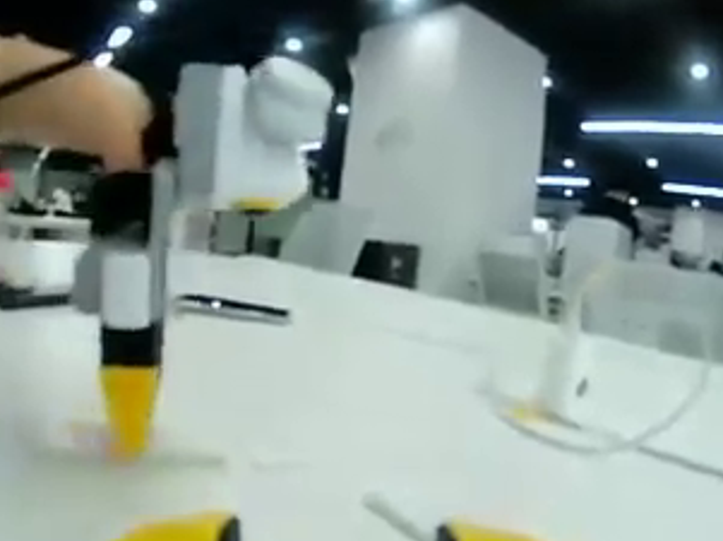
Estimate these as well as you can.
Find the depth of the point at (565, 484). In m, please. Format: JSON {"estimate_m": 0.27}
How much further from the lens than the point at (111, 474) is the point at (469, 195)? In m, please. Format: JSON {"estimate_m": 2.81}
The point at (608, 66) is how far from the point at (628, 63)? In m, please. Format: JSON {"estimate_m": 0.17}
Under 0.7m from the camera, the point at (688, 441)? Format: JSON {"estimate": true}
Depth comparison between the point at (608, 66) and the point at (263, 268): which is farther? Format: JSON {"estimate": "point at (608, 66)"}
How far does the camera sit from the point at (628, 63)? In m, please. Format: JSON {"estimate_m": 3.47}
